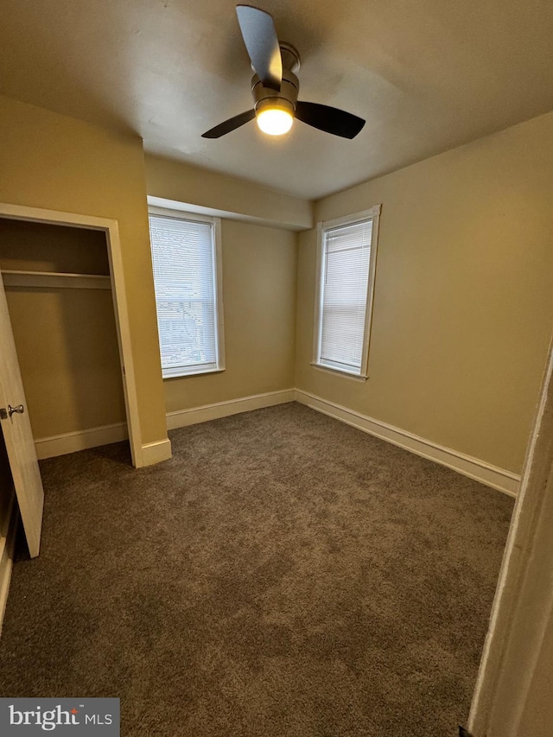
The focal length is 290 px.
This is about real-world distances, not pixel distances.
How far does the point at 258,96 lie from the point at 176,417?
114 inches

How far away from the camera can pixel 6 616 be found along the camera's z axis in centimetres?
135

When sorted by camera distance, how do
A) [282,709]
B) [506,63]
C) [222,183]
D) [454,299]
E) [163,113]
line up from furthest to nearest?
1. [222,183]
2. [454,299]
3. [163,113]
4. [506,63]
5. [282,709]

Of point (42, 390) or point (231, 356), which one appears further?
point (231, 356)

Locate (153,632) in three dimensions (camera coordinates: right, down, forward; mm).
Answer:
(-546, 1169, 1299)

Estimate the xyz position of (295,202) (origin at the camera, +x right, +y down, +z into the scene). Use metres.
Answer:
(0.23, -1.96, 3.46)

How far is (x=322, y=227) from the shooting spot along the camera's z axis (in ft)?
11.5

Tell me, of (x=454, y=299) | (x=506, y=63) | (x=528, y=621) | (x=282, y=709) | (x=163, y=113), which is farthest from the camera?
(x=454, y=299)

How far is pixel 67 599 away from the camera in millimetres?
1436

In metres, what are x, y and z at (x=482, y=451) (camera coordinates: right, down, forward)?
(1.70, 0.68, 2.41)

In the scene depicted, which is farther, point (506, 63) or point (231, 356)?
point (231, 356)

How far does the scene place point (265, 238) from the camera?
362 centimetres

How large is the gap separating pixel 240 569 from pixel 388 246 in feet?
9.57

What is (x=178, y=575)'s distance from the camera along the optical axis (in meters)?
1.57

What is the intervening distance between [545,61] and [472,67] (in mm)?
345

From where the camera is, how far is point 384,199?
283cm

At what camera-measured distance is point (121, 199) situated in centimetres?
221

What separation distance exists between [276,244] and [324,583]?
137 inches

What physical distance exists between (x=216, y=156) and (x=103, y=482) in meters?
2.87

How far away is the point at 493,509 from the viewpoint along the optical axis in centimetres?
210

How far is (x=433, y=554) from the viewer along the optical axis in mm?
1722

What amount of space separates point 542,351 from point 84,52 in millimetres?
3195

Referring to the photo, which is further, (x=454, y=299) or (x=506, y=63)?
(x=454, y=299)
